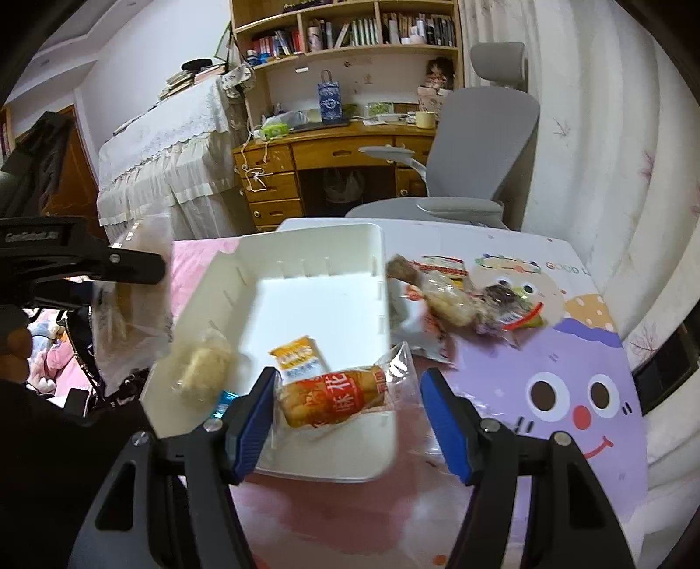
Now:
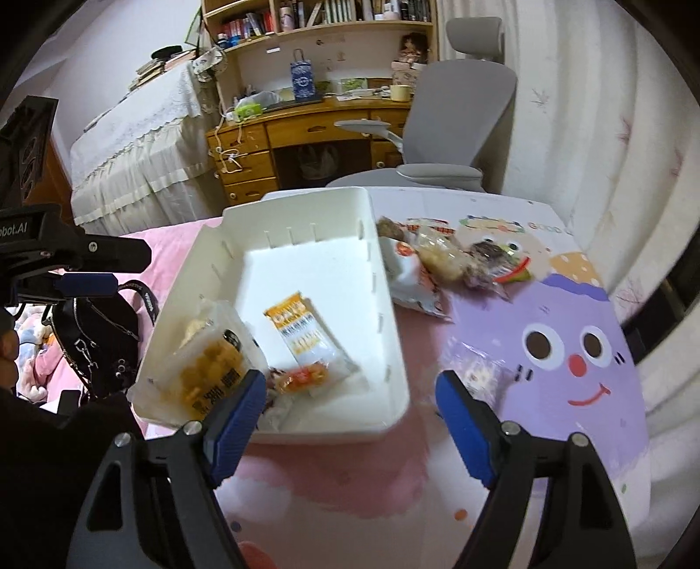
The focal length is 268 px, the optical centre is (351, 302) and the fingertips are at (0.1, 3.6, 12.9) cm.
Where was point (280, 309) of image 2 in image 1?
[287, 351]
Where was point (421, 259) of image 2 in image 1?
[430, 304]
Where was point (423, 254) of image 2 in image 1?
[432, 300]
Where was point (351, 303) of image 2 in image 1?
[356, 345]
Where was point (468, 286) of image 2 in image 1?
[477, 332]
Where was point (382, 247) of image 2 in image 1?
[390, 290]
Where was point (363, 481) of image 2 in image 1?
[349, 519]
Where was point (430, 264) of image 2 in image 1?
[438, 310]
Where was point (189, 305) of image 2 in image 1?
[197, 330]
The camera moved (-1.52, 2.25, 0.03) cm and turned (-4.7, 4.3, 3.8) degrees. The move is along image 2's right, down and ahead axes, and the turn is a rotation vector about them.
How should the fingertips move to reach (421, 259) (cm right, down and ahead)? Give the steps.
In image 1: (430, 304)
Lens distortion: too large to triangulate
Depth by eye ≈ 29.3 cm
Right of the camera ≈ 8.0 cm
Down from the camera ≈ -4.8 cm
Offset = (right, down, depth) − fingertips = (8.0, -4.8, 29.3) − (0.1, 3.6, 12.9) = (7.9, -8.4, 16.4) cm
If I closed now, would that point be between the fingertips? no
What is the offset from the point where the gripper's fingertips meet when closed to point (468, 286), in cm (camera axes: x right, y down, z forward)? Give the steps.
In image 1: (477, 332)
Lens distortion: too large to triangulate
Depth by eye ≈ 30.4 cm
Right of the camera ≈ 14.3 cm
Down from the camera ≈ -2.0 cm
Offset = (right, down, depth) − fingertips = (14.3, -2.0, 30.4) − (0.1, 3.6, 12.9) = (14.2, -5.6, 17.5) cm
If I closed now, would that point be between the fingertips? no
